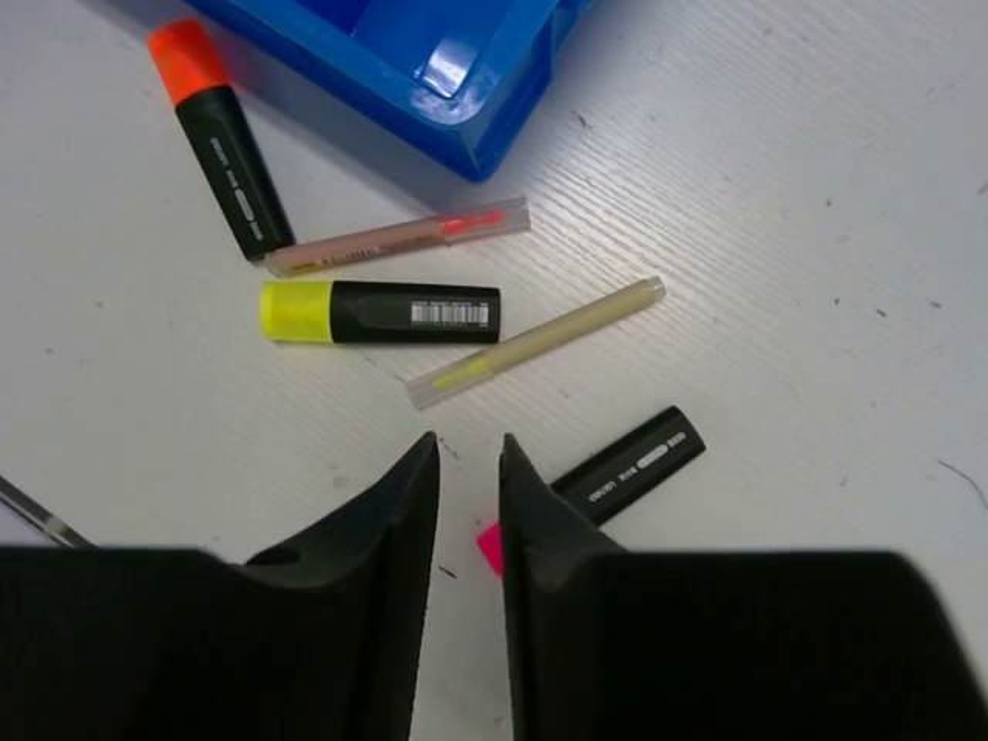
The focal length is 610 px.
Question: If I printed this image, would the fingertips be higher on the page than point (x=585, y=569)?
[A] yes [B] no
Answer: A

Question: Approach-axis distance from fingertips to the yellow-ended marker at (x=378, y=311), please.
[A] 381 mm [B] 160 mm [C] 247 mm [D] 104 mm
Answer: D

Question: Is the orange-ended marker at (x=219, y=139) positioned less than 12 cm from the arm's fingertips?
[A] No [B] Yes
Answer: A

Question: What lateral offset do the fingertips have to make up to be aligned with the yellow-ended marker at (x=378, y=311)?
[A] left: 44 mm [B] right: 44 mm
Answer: A

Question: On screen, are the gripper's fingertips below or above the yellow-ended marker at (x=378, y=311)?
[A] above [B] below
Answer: B

